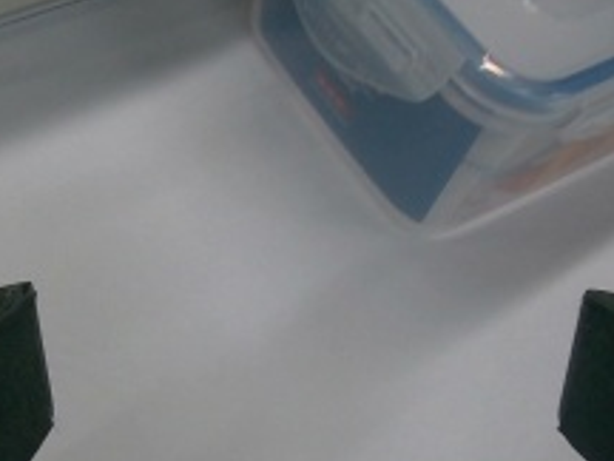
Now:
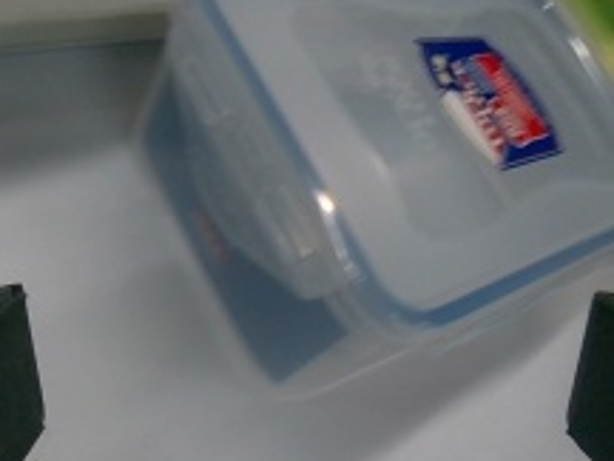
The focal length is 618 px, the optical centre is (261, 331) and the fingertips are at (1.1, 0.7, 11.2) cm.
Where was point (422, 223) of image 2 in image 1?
[542, 0]
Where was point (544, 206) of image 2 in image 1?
out of view
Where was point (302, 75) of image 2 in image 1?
out of view
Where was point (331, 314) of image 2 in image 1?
[455, 111]
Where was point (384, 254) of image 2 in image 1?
[497, 32]
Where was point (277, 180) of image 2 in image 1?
out of view
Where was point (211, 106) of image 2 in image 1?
out of view
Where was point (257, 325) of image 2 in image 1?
[389, 166]
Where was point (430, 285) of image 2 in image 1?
[561, 58]
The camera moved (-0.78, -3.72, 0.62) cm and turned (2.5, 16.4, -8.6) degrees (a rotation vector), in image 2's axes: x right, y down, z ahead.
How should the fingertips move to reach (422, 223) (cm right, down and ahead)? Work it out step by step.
In image 1: (542, 0)
Lens distortion: small
Without the rotation = (542, 0) rotated by (-2.5, -16.4, 8.6) degrees = (384, 89)
Shift in y = 89 − 223 = -134 px
Pixels from centre = 89 − 331 = -242 px
Depth = (focal length × move down − pixels from centre × move ahead) ÷ shift = (618 × (-3.72) − (-242) × 0.62) ÷ (-134) = (-2298.96 − (-150.04)) ÷ (-134) = -2148.92 ÷ (-134) = 16.0 cm
Right of the camera = (x − centre x) × depth ÷ focal length = (422 − 261) × 16.0 ÷ 618 = 4.2 cm
Down from the camera = (y − centre y) × depth ÷ focal length = (223 − 331) × 16.0 ÷ 618 = -2.8 cm
Offset = (right, down, depth) − fingertips = (4.2, -2.8, 16.0) − (1.1, 0.7, 11.2) = (3.1, -3.5, 4.8) cm
Would the fingertips close on that exact spot? no
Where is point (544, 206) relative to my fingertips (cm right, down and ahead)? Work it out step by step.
In image 1: out of view, so can't triangulate
Depth by eye ≈ 18.8 cm
Right of the camera = (x − centre x) × depth ÷ focal length = (544 − 261) × 18.8 ÷ 618 = 8.6 cm
Down from the camera = (y − centre y) × depth ÷ focal length = (206 − 331) × 18.8 ÷ 618 = -3.8 cm
Offset = (right, down, depth) − fingertips = (8.6, -3.8, 18.8) − (1.1, 0.7, 11.2) = (7.5, -4.5, 7.6) cm
Would the fingertips close on that exact spot? no
